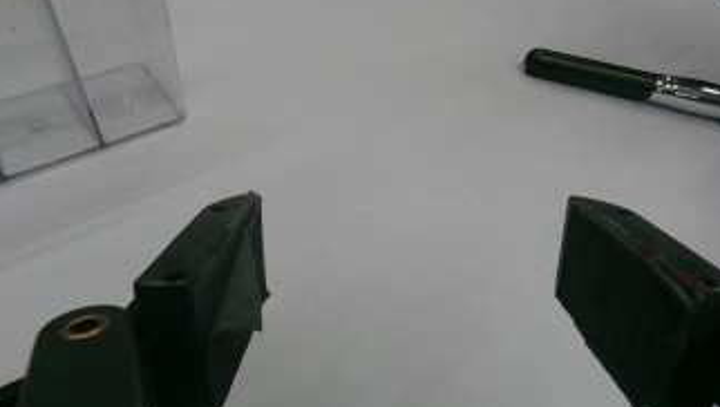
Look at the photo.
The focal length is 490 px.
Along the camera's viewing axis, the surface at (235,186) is 21.9 cm out.
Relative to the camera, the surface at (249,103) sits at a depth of 26.0 cm.
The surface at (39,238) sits 18.9 cm from the camera.
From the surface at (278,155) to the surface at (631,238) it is 18.0 cm.
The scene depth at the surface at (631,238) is 7.9 cm.
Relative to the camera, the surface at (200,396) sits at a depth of 7.2 cm.
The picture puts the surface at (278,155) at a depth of 23.6 cm.
